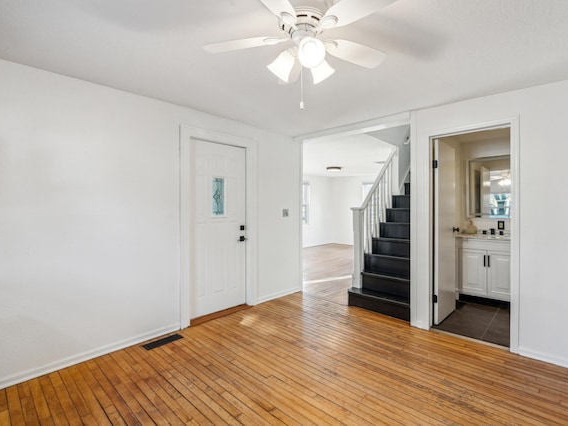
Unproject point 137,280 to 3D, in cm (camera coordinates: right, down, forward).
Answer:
(-140, 65, 284)

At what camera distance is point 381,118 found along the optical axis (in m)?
3.40

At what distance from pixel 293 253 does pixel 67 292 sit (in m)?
2.80

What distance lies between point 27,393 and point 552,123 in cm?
457

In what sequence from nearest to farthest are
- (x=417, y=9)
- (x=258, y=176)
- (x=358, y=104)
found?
(x=417, y=9)
(x=358, y=104)
(x=258, y=176)

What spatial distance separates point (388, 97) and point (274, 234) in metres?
2.31

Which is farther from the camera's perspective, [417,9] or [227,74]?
[227,74]

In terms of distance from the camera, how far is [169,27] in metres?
1.73

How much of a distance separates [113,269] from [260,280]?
1.84 metres

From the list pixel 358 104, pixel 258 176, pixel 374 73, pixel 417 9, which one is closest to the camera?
pixel 417 9

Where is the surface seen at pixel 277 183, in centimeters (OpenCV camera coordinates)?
(-9, -42, 422)

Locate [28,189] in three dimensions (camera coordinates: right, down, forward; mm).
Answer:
(-1943, -179, 2281)

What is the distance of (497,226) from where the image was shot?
4156 mm

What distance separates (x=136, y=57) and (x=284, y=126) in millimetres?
2046

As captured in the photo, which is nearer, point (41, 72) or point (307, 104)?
point (41, 72)

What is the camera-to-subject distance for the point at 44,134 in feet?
7.69

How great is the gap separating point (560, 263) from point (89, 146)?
4.11m

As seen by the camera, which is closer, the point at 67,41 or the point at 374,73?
the point at 67,41

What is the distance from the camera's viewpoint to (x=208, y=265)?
139 inches

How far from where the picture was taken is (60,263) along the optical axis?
7.94 ft

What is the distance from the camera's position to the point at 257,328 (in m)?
3.18

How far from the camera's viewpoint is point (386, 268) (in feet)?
12.6

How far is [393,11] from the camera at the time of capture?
1537mm
